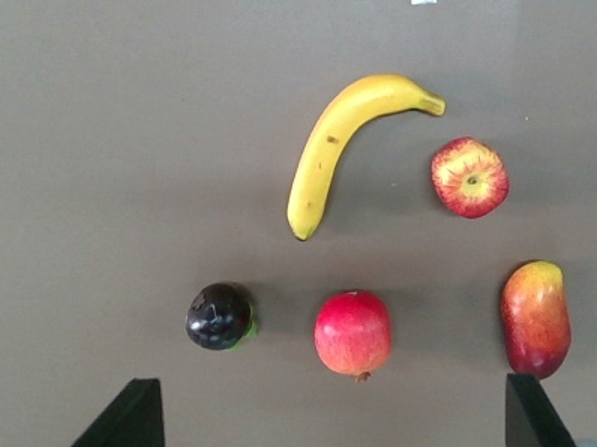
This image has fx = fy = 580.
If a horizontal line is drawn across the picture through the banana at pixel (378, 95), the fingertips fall below it.
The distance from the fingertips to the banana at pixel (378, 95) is 38.8cm.
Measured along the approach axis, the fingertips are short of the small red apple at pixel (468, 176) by 35.8cm.
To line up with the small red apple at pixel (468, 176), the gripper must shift right.
